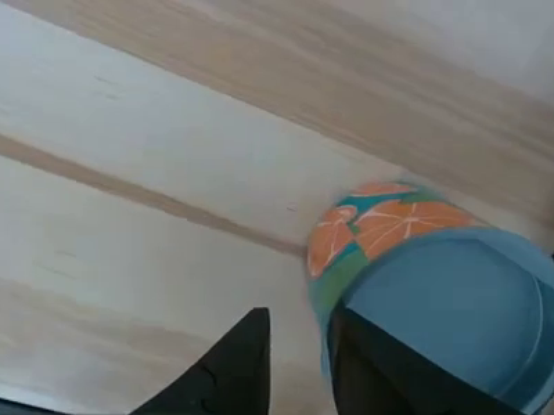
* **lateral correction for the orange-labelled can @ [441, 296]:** right
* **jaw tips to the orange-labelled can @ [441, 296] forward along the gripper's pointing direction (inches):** 0.3
